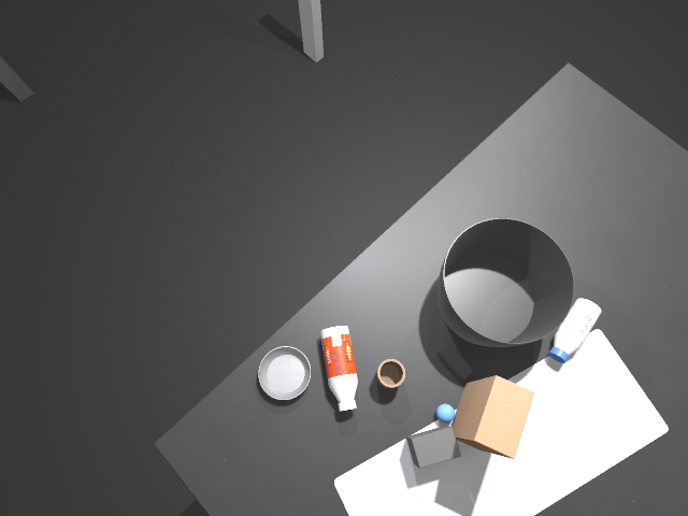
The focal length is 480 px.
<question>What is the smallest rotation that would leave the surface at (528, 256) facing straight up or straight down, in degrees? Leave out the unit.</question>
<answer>82</answer>
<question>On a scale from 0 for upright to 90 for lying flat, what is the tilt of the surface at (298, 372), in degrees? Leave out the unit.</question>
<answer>89</answer>
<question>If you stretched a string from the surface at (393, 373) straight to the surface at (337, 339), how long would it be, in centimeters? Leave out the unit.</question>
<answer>12.2</answer>
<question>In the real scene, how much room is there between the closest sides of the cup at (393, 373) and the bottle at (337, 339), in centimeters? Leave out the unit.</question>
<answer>3.4</answer>
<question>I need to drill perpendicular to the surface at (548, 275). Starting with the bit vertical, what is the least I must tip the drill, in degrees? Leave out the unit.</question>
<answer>83</answer>
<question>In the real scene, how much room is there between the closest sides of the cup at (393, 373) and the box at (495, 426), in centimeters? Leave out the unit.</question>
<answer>10.7</answer>
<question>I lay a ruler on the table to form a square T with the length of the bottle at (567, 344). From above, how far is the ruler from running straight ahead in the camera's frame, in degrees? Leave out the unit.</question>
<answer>53</answer>
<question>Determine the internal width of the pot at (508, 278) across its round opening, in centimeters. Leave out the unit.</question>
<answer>20.6</answer>
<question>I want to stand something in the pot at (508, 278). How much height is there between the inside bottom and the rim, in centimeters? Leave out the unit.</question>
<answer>13.3</answer>
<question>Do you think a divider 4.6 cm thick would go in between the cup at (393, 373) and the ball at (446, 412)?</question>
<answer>yes</answer>
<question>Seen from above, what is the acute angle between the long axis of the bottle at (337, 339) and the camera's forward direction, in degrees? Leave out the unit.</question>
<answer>10</answer>
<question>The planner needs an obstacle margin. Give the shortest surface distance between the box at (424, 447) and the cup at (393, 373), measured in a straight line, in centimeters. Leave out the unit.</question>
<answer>8.3</answer>
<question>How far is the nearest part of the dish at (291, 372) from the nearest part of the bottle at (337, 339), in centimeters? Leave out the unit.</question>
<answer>2.7</answer>
